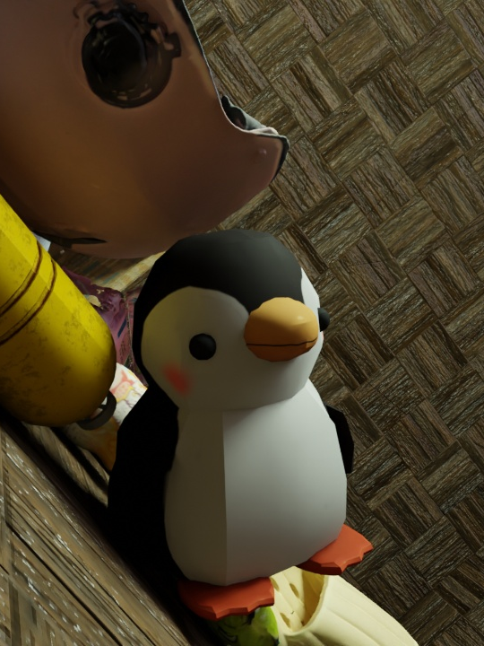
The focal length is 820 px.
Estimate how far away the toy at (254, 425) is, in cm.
45.7
